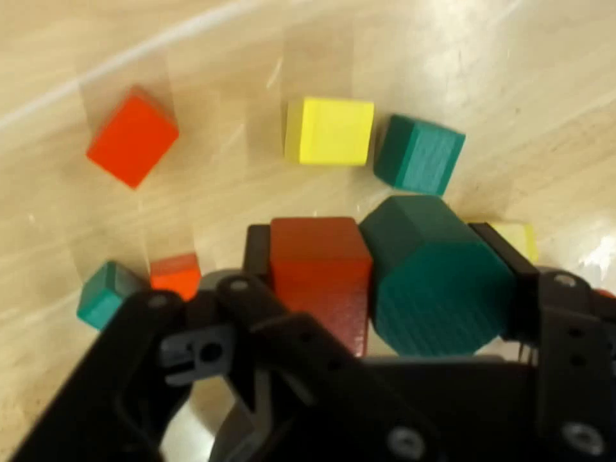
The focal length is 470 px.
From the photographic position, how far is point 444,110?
11.86 inches

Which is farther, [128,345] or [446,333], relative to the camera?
[446,333]

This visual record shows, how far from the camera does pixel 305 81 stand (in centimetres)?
26.6

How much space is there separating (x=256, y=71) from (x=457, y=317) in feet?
0.592

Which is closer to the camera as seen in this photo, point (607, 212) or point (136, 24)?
point (136, 24)

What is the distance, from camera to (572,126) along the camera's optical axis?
0.338 m

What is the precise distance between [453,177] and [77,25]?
242 millimetres

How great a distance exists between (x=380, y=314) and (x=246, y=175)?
169 millimetres

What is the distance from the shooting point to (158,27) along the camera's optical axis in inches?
9.20

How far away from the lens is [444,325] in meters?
0.133

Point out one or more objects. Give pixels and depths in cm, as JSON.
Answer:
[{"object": "green block", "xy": [439, 289], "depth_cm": 12.9}, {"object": "red block", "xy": [321, 256], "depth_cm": 12.9}]

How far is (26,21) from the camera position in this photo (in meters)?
0.216

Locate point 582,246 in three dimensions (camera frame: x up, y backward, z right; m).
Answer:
(-0.013, -0.393, 0.225)

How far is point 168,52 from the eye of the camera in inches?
9.44

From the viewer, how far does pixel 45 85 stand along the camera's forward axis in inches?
9.02

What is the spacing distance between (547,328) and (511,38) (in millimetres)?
254

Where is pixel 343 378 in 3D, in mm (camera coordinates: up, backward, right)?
(-25, -79, 6)

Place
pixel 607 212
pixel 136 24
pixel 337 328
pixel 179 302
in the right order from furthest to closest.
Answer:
pixel 607 212 > pixel 136 24 > pixel 337 328 > pixel 179 302
